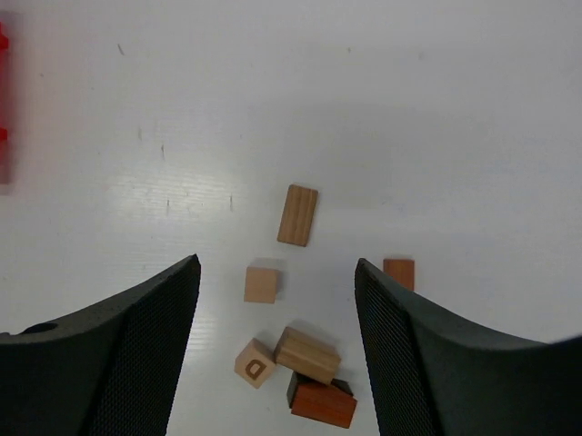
The estimated depth of the lettered cube at pixel [255, 362] from the camera is 13.5 in.
Measured from the camera, the spot at [157, 41] is 14.4 in away.
The range from the camera to the spot at [306, 50] is 15.1 in.
